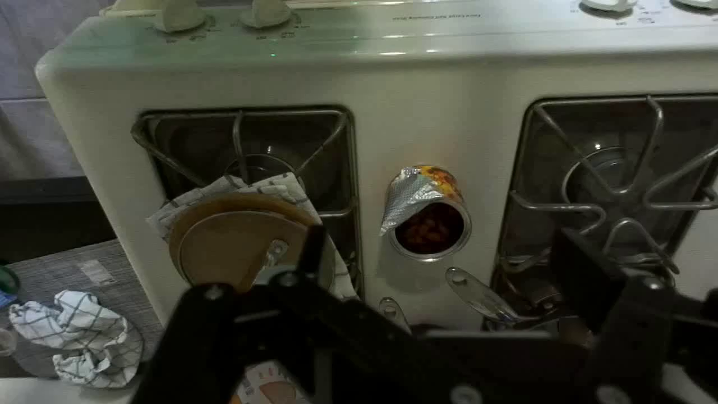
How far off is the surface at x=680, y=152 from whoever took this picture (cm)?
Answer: 42.1cm.
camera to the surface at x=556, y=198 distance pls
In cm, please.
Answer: Depth: 46.1cm.
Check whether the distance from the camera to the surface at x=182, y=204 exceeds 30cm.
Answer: Yes
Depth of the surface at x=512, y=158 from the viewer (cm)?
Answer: It's about 43.1cm away.
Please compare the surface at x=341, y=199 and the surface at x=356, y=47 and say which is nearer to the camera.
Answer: Going with the surface at x=356, y=47.
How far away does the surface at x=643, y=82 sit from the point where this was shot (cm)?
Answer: 38.0cm or so.
